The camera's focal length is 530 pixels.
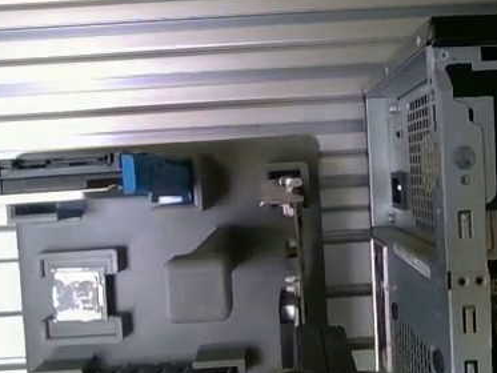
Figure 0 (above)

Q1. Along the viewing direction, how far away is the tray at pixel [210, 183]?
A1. about 0.373 metres

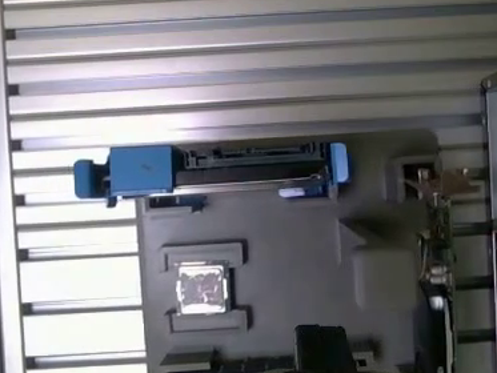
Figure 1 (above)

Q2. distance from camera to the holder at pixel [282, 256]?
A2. about 0.372 metres

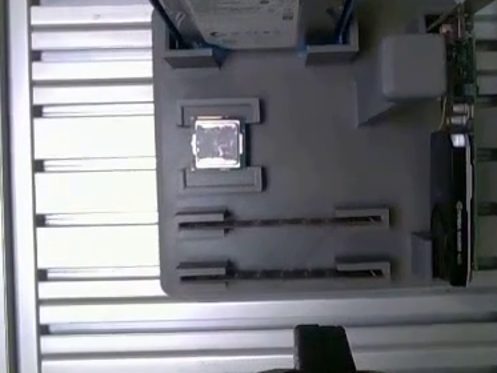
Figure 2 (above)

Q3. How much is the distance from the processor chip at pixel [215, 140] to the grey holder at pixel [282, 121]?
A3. about 0.050 metres

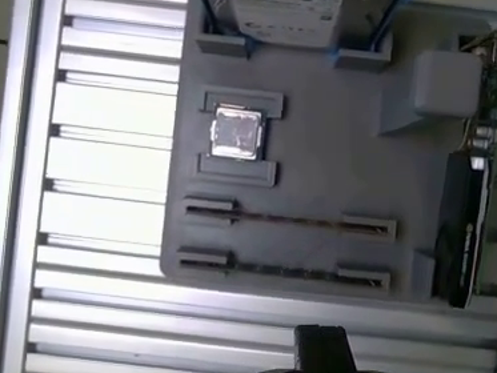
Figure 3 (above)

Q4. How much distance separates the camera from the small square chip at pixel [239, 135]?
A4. about 0.360 metres

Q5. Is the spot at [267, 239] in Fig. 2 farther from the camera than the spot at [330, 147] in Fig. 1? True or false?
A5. true

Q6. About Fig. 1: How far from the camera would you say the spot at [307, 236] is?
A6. about 0.371 metres

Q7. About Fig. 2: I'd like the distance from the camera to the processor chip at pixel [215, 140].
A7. about 0.361 metres

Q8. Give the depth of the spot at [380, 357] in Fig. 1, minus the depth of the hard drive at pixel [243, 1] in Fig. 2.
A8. 0.095 metres

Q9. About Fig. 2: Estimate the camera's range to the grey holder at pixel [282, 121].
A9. about 0.369 metres

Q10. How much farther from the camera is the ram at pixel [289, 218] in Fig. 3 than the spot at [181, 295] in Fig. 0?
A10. 0.129 metres

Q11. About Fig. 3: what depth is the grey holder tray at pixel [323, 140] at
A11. about 0.368 metres

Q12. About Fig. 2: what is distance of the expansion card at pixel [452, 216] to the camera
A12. about 0.296 metres

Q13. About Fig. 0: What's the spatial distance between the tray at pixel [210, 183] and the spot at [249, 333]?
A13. about 0.110 metres

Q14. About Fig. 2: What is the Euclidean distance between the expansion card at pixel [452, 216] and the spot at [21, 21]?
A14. about 0.323 metres

